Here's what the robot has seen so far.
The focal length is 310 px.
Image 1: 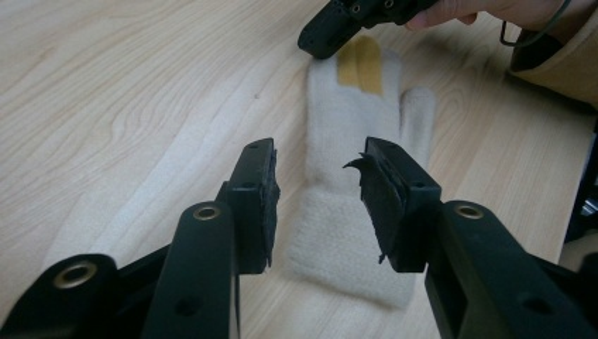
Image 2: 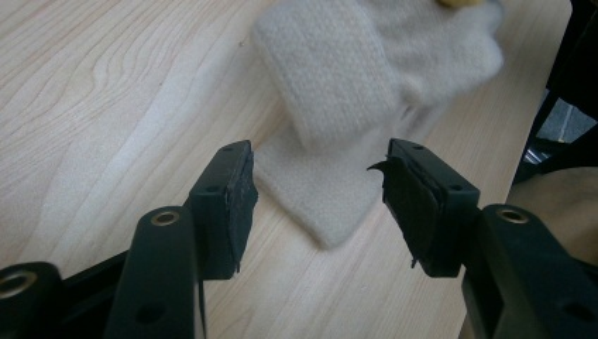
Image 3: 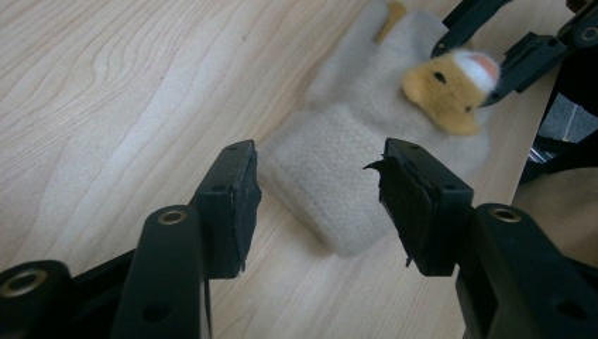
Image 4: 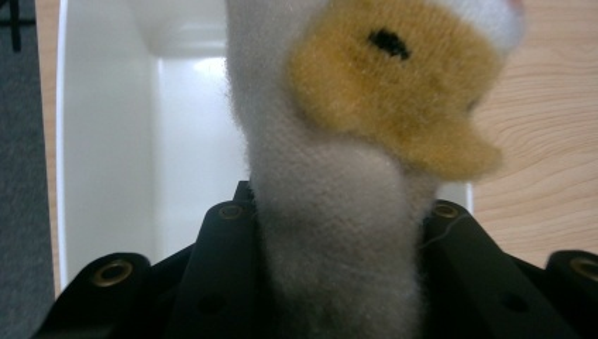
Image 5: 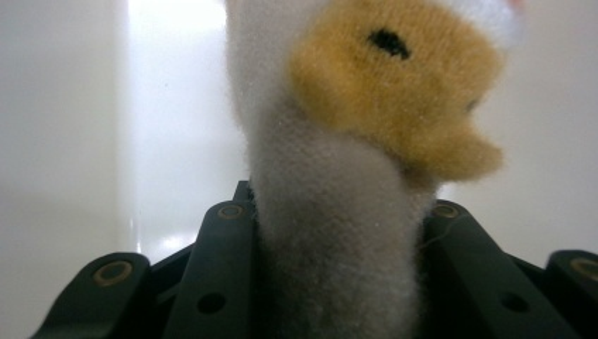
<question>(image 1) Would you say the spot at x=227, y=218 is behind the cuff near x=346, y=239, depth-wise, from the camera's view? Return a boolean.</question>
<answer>False</answer>
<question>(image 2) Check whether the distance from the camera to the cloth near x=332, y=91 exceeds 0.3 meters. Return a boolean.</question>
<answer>False</answer>
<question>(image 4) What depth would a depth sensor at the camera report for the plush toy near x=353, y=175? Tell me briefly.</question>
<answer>Approximately 0.063 meters.</answer>
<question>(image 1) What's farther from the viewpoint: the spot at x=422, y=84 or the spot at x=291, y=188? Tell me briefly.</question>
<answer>Farther: the spot at x=422, y=84</answer>
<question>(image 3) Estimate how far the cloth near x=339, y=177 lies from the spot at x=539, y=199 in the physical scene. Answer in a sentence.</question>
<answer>The distance is about 0.212 meters.</answer>
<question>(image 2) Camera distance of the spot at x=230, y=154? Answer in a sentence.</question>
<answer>It's about 0.100 meters away.</answer>
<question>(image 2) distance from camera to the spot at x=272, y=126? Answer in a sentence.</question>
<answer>I'd estimate 0.204 meters.</answer>
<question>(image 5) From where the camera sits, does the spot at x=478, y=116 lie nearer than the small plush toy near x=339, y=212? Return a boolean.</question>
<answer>False</answer>
